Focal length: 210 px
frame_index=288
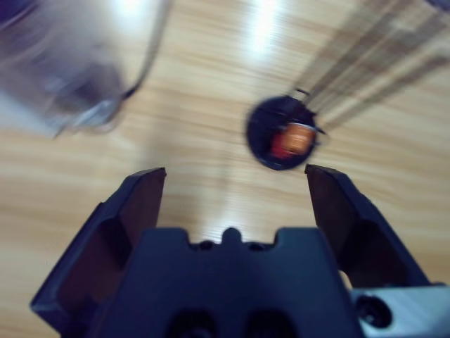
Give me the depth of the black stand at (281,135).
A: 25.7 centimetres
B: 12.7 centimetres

A: 25.7 centimetres

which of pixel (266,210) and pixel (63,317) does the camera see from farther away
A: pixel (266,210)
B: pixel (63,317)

A: pixel (266,210)

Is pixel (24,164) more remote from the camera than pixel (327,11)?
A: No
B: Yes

A: No

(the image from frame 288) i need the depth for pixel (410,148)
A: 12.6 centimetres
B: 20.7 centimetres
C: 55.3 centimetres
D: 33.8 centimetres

D: 33.8 centimetres

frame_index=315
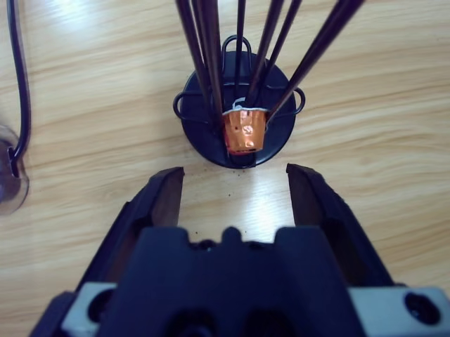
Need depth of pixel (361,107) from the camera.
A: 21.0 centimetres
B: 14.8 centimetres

A: 21.0 centimetres

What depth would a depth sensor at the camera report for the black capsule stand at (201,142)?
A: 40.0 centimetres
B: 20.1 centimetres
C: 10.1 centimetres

B: 20.1 centimetres

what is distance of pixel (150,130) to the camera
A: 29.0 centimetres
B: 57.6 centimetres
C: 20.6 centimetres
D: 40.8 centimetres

C: 20.6 centimetres

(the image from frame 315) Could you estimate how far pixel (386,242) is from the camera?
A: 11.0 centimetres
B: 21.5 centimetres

B: 21.5 centimetres

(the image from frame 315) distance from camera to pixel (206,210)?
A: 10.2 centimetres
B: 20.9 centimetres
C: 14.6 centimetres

B: 20.9 centimetres

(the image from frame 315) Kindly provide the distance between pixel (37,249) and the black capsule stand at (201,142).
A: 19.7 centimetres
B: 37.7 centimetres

A: 19.7 centimetres

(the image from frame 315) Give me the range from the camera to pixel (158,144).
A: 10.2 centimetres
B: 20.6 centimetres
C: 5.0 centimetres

B: 20.6 centimetres

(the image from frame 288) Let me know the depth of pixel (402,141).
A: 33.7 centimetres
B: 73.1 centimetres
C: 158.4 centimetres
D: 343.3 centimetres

A: 33.7 centimetres

